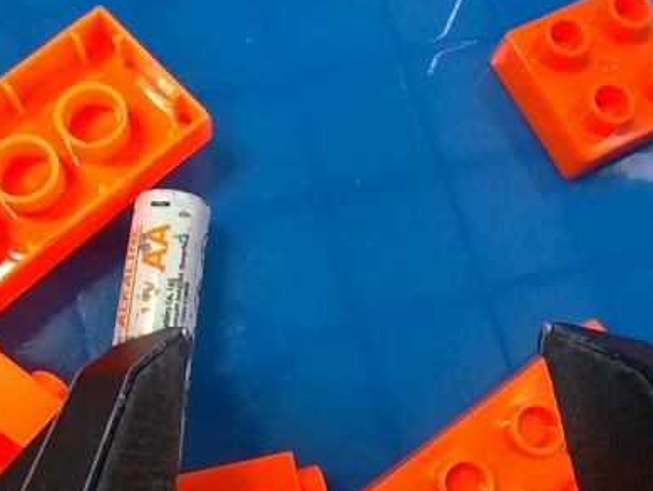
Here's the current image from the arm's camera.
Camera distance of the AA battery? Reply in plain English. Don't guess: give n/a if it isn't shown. 113 mm.
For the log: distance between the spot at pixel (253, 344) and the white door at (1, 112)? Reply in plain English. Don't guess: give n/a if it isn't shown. n/a
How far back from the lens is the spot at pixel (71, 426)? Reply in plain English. The depth is 67 mm.
